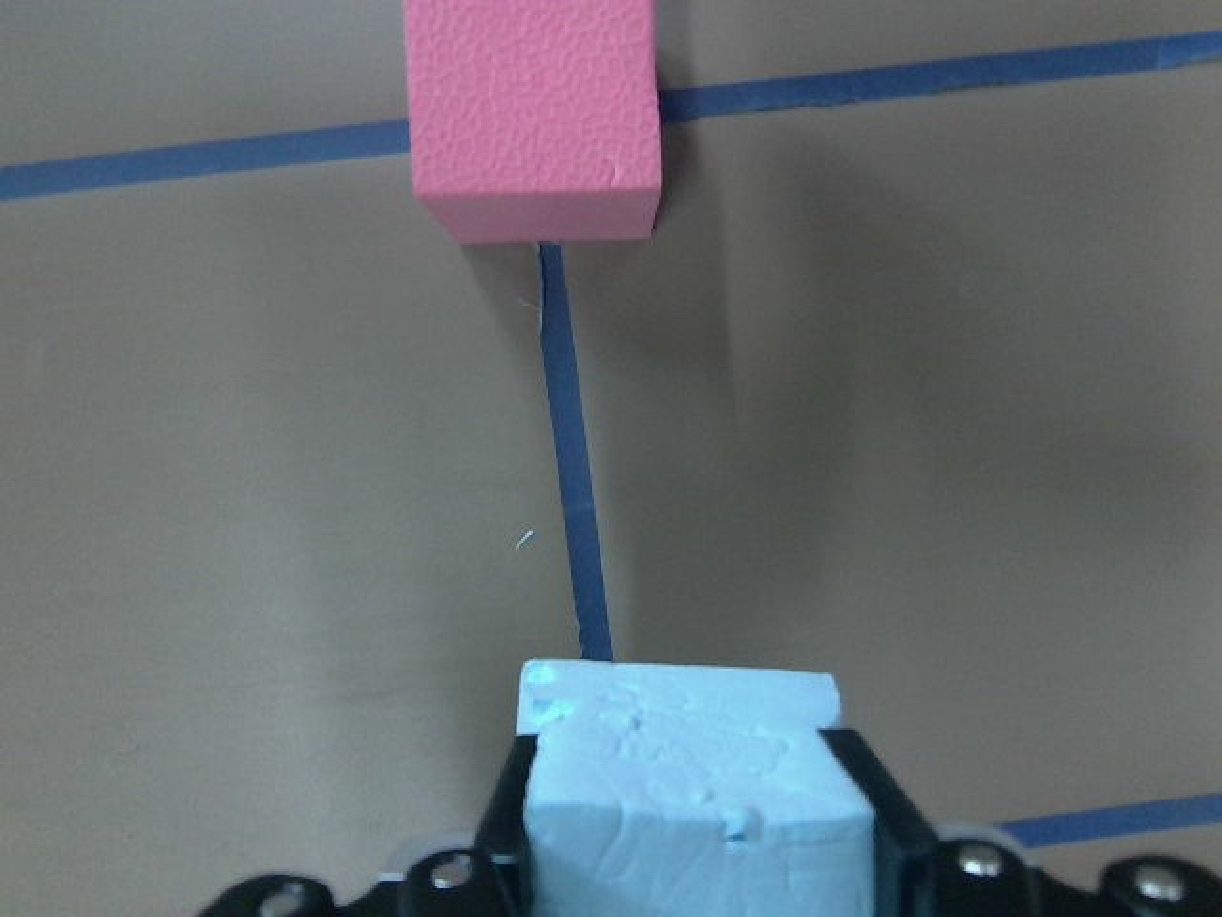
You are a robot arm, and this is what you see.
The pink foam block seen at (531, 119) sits 9 in from the camera.
